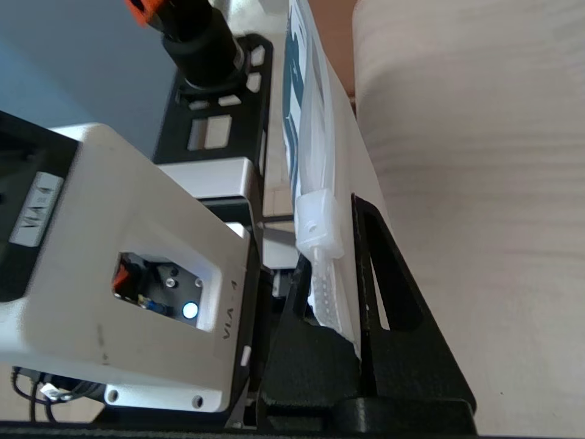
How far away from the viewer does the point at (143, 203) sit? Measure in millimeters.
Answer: It's about 284 mm away.
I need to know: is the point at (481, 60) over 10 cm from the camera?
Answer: Yes
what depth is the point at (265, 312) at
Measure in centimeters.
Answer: Estimated at 50.9 cm.
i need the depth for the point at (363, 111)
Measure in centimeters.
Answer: Roughly 27.7 cm from the viewpoint.
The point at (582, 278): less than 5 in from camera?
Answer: No
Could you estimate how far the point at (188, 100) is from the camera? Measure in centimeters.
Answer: Roughly 58.0 cm.
